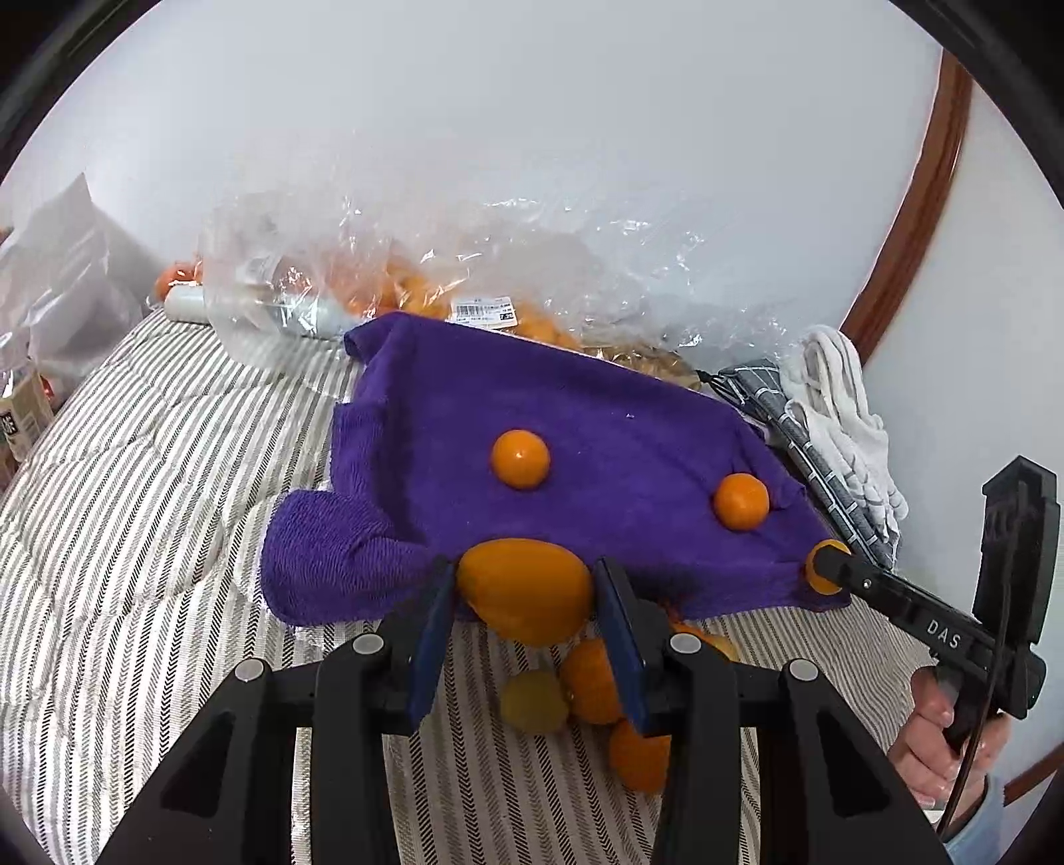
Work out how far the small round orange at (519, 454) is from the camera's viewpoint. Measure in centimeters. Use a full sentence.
Measured from the camera, the small round orange at (519, 454) is 21.3 centimeters away.
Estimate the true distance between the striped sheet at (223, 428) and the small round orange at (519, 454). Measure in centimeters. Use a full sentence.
Measured in 3D, the distance from the striped sheet at (223, 428) to the small round orange at (519, 454) is 17.0 centimeters.
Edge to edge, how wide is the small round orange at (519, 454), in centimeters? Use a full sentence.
For the small round orange at (519, 454), the width is 3.2 centimeters.
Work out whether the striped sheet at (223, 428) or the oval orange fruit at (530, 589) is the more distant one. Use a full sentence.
Of the striped sheet at (223, 428) and the oval orange fruit at (530, 589), the camera is farther from the striped sheet.
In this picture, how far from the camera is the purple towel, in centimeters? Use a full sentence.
In camera coordinates, the purple towel has a depth of 30.5 centimeters.
